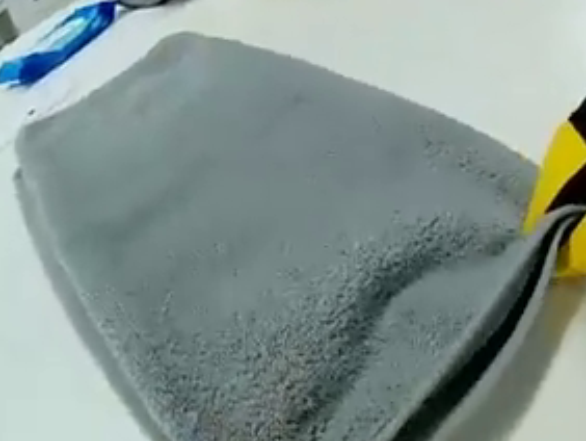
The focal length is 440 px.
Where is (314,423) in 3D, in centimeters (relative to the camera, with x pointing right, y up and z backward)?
(0.5, -5.8, -11.8)

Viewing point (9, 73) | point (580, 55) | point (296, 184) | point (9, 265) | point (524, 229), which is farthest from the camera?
point (9, 73)

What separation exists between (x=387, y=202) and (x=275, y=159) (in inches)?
2.40

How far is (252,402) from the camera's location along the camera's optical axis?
0.412 feet

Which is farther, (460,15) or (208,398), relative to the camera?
(460,15)

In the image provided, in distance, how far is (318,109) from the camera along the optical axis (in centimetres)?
22.5

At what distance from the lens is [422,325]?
0.132 metres

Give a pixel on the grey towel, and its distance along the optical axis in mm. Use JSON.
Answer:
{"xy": [271, 261], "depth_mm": 163}

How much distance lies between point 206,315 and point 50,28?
2.672ft

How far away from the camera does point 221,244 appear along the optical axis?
0.176 m

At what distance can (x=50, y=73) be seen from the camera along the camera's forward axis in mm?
465

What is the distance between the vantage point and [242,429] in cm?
12.1

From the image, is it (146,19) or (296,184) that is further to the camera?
(146,19)

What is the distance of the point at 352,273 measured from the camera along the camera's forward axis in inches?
5.80

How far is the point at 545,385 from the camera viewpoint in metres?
0.118

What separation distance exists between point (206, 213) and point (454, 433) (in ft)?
0.436

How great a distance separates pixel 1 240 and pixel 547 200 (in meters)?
0.309

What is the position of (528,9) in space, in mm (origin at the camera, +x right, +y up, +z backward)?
(201, 201, -325)
